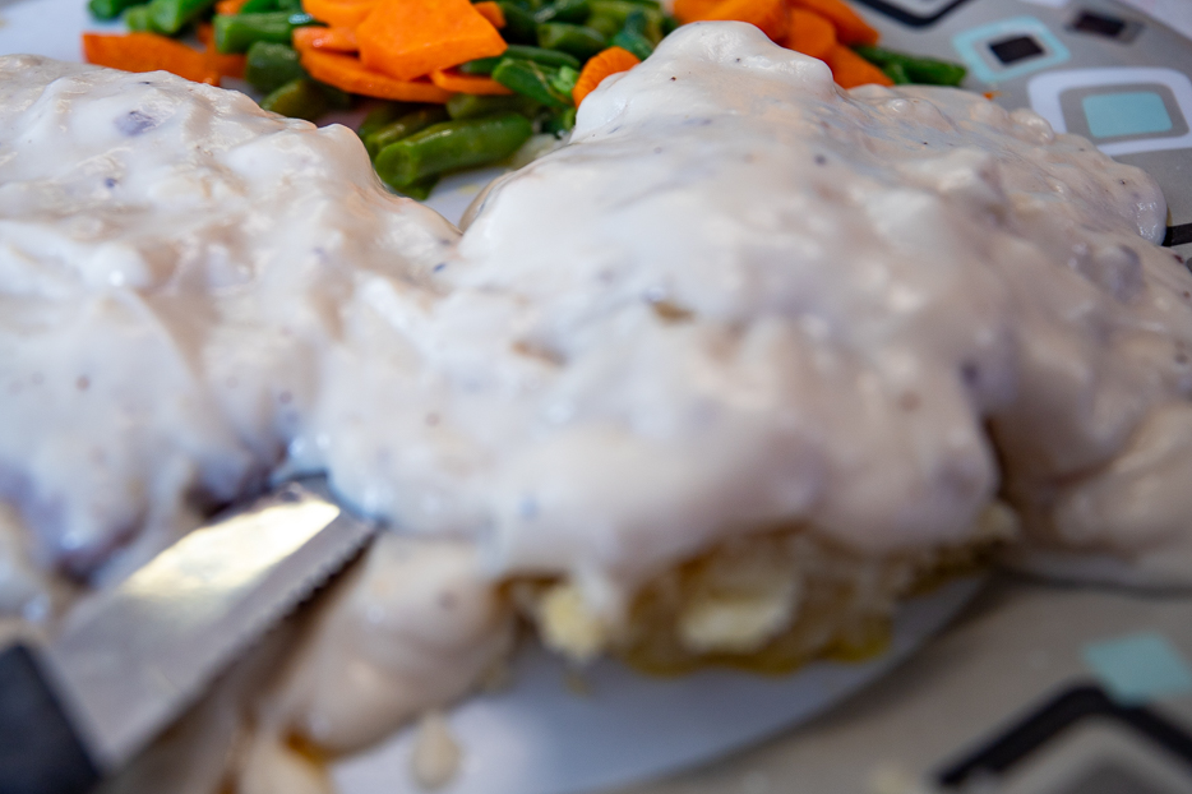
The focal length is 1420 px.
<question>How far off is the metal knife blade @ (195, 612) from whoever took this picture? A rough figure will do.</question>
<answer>About 185 millimeters</answer>
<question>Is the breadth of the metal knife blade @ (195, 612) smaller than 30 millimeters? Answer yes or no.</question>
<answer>Yes</answer>
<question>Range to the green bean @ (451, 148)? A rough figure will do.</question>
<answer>About 265 millimeters</answer>
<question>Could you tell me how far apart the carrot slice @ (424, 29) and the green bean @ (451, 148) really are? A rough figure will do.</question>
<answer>About 25 millimeters</answer>
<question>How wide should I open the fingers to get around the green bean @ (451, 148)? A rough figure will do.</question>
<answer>About 9 millimeters</answer>
